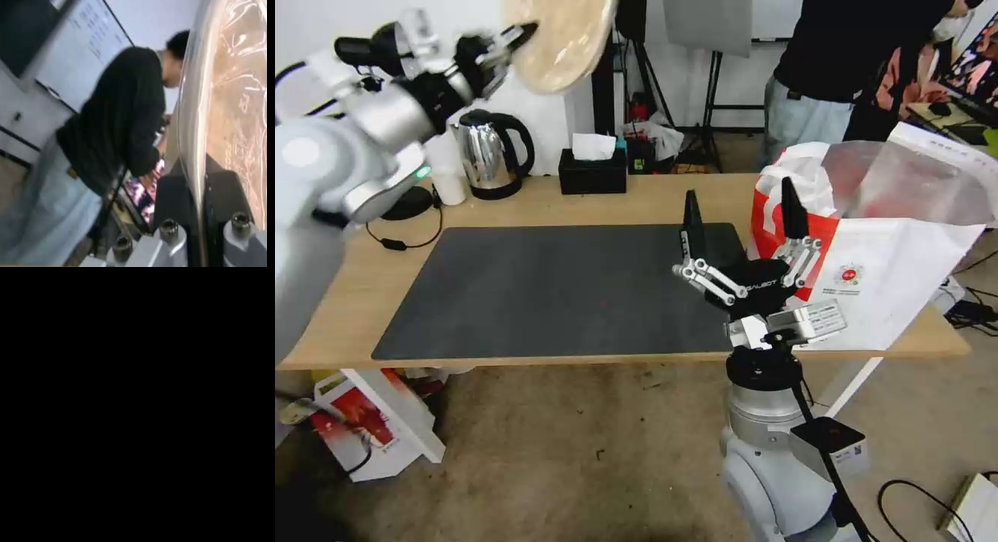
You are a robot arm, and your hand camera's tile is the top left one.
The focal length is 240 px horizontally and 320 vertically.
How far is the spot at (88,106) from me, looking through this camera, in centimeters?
Roughly 121.1 centimeters from the viewpoint.
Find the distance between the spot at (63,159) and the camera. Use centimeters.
It's roughly 116.9 centimeters from the lens.
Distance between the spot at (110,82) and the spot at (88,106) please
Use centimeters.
Just about 14.3 centimeters.
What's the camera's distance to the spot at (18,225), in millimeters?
1273 millimeters from the camera.
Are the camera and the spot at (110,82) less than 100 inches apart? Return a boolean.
true
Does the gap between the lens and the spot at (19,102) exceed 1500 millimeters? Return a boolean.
true
